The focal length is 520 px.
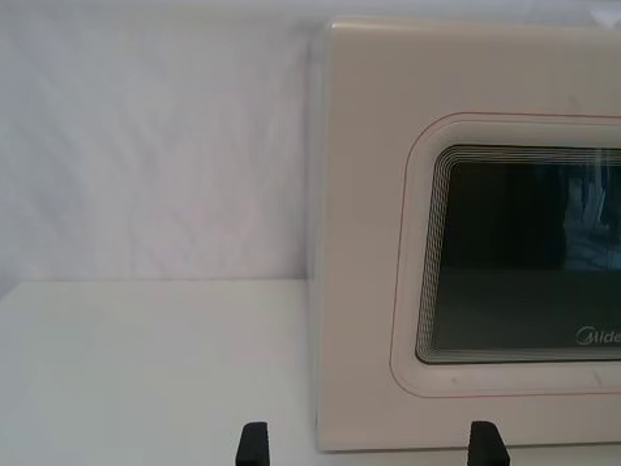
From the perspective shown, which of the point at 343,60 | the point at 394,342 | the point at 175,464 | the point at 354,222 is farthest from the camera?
the point at 175,464

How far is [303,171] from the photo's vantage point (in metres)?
0.538

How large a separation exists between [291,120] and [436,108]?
29.8 cm

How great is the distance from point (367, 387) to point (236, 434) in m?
0.112

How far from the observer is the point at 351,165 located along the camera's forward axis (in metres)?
0.244

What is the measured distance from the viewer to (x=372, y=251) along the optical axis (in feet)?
0.853

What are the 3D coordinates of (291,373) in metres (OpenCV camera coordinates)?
(-0.015, 0.113, 0.412)

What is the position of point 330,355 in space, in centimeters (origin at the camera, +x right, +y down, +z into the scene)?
(1.1, 6.8, 28.3)

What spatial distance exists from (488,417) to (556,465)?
5.5 centimetres

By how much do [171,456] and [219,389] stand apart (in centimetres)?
7.1

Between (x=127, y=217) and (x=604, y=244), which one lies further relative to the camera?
(x=127, y=217)

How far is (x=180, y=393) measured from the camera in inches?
15.19

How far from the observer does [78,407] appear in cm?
36.9

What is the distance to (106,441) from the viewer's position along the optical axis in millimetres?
339

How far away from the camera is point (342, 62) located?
22.7cm

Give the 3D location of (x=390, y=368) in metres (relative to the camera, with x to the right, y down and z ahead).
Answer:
(0.045, 0.077, 0.286)

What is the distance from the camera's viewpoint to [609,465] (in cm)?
30.1

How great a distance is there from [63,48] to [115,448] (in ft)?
1.155

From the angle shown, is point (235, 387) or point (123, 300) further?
point (123, 300)

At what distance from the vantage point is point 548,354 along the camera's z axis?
0.290m

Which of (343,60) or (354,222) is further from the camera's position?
(354,222)

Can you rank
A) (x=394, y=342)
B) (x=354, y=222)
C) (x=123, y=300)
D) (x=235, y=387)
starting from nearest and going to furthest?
(x=354, y=222)
(x=394, y=342)
(x=235, y=387)
(x=123, y=300)

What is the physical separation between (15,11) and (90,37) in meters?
0.063
